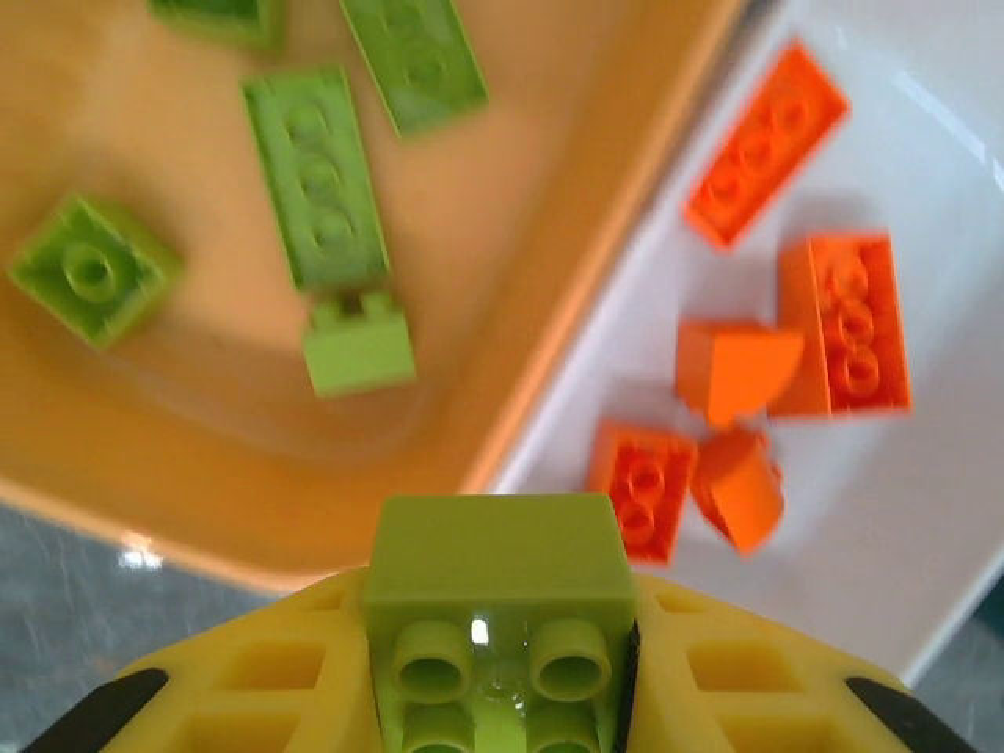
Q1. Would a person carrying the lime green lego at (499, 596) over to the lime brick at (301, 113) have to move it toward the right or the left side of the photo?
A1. left

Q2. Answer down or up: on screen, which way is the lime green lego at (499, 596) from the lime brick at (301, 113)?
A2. down

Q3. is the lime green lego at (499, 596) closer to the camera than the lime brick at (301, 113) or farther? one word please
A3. closer

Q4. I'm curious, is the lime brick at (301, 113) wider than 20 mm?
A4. yes

